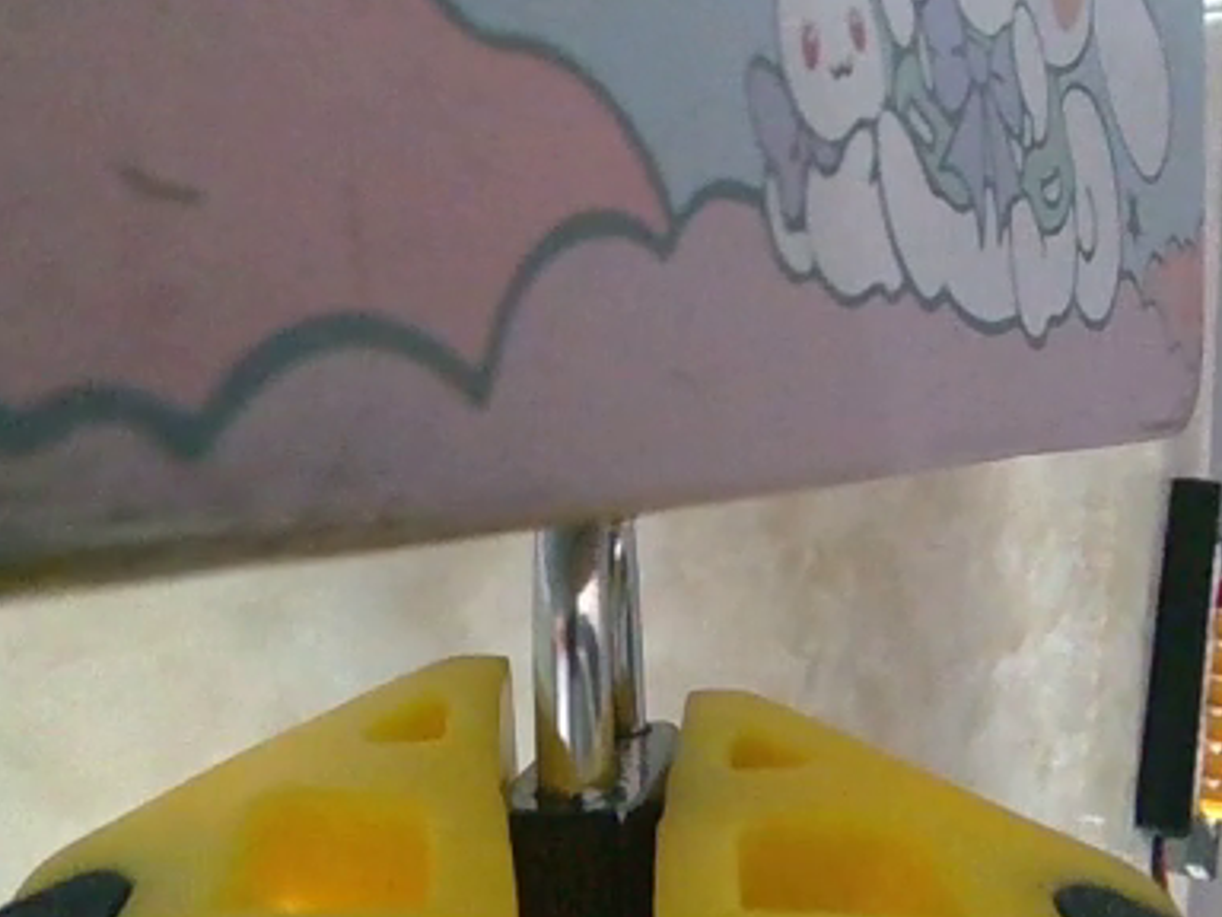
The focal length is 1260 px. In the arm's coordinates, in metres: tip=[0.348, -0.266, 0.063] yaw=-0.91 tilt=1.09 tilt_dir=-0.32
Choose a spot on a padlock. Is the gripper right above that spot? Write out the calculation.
Padlock: at (593, 915)
Where the gripper would land: (163, 661)
Gap right in the picture: about -0.021 m (as if seen from straight overhead; perspective puts the point's pixel right of the landing spot)
Gap up in the picture: about -0.001 m
Picture right, in the arm's axes = (cos(yaw), sin(yaw)) = (cos(-0.91), sin(-0.91)) = (0.614, -0.790)
Picture up, in the arm's axes = (-sin(yaw), cos(yaw)) = (0.790, 0.614)
Move = gap right * picture right + gap up * picture up = -0.021 * (0.614, -0.790) + (-0.001) * (0.790, 0.614) = (-0.014, 0.016) m
Goal = tip + move = (0.348, -0.266) + (-0.014, 0.016) = (0.334, -0.250) m
Distance to move = sqrt((-0.014)^2 + 0.016^2) = 0.021 m
Lined up (within 0.02 m)? 0.021 >= 0.02, so no
